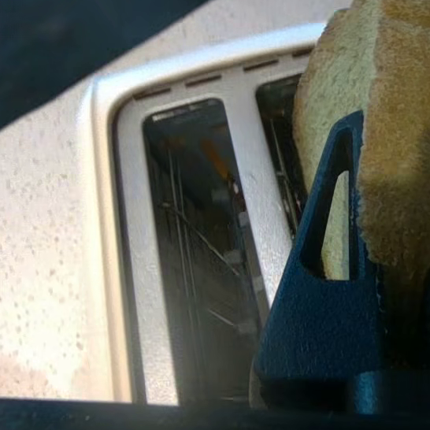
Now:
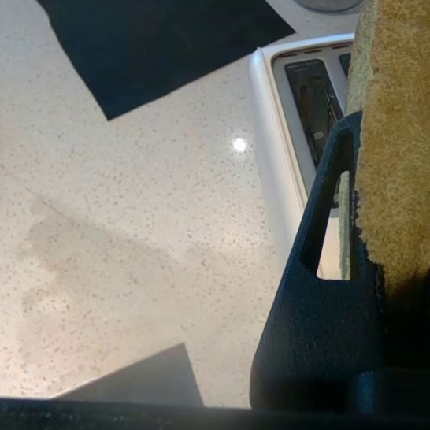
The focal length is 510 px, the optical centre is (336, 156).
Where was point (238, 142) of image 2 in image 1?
hidden
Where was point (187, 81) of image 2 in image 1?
[87, 73]
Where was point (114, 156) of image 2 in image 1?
out of view
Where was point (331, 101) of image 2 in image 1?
[228, 212]
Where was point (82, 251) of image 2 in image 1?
out of view
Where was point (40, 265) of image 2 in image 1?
out of view
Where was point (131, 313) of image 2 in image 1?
out of view
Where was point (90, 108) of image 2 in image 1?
out of view
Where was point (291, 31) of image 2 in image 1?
out of view
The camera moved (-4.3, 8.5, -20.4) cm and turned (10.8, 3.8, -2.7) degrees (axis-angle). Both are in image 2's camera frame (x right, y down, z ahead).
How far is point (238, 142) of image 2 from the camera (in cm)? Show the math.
Match in image 1: hidden, so can't triangulate
Depth: about 53.5 cm
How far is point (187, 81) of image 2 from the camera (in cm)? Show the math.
Match in image 1: (87, 73)
Lens distortion: small
With the camera's turn undone = (87, 73) rotated by (-10.8, -3.8, 2.7) degrees = (50, 156)
Disparity in x = 50 - 187 = -137 px
Pixels from centre = 50 - 336 = -286 px
Depth = (focal length * move right - pixels from centre * move ahead) / disparity = (510 * (-4.3) - (-286) * (-20.4)) / (-137) = (-2193 - 5834.4) / (-137) = -8027.4 / (-137) = 58.6 cm
